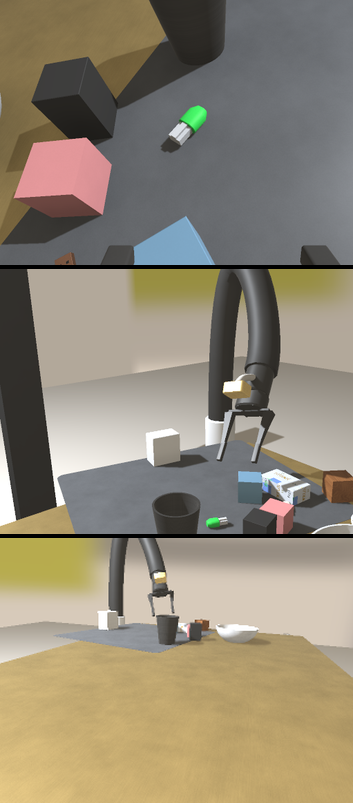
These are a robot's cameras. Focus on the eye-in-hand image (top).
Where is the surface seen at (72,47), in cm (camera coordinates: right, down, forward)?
(-12.1, -9.8, 34.2)

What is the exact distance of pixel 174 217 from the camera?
199 millimetres

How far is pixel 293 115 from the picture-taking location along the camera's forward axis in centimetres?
22.1

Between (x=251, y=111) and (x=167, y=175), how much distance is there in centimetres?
8.5

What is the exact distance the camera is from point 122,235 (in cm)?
20.1

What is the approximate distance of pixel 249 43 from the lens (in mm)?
276

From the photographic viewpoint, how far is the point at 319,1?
0.941ft

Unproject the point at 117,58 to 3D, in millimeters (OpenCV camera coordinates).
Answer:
(-63, -79, 312)

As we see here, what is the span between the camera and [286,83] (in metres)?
0.240

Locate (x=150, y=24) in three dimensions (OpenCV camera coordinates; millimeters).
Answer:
(-29, -123, 332)

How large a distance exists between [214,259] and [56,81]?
16.9 centimetres

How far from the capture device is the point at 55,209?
206 mm

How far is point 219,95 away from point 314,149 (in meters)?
0.089

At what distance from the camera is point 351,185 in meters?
0.182

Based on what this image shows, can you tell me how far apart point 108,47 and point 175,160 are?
17.2 cm

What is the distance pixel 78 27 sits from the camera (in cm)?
36.3
